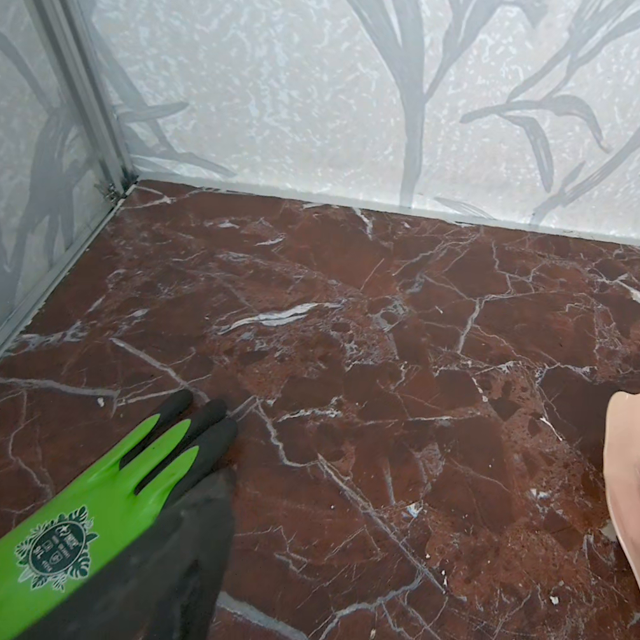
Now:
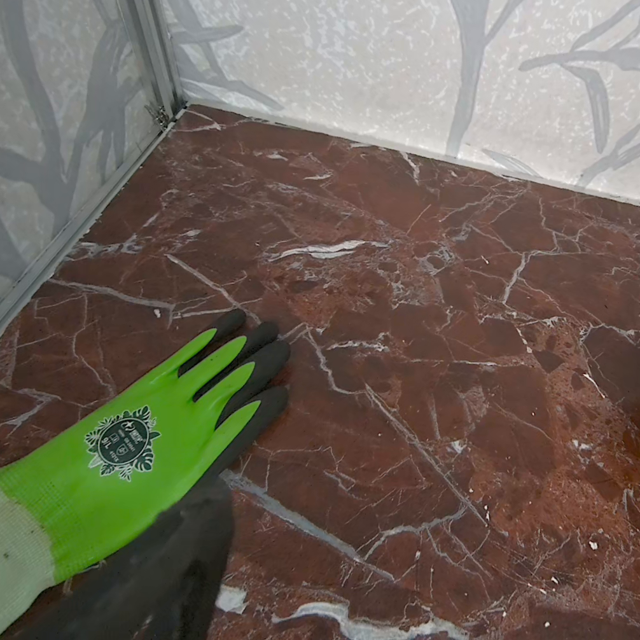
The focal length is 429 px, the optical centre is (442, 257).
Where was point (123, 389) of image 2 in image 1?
[61, 488]
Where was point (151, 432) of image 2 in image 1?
[88, 534]
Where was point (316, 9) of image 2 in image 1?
[258, 81]
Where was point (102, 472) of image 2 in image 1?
[33, 585]
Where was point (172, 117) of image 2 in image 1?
[123, 193]
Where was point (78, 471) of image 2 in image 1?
[6, 588]
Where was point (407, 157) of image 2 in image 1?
[360, 212]
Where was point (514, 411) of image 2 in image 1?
[470, 465]
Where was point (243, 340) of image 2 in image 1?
[187, 423]
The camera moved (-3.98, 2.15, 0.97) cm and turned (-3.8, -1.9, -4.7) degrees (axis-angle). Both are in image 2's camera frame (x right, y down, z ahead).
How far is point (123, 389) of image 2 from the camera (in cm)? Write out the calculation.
Same point in image 1: (61, 488)
Lens distortion: small, but non-square pixels can throw off triangulation
Depth by eye ≈ 33.1 cm
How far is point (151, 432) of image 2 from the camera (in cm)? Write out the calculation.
Same point in image 1: (88, 534)
Lens distortion: small, but non-square pixels can throw off triangulation
Depth by eye ≈ 29.7 cm
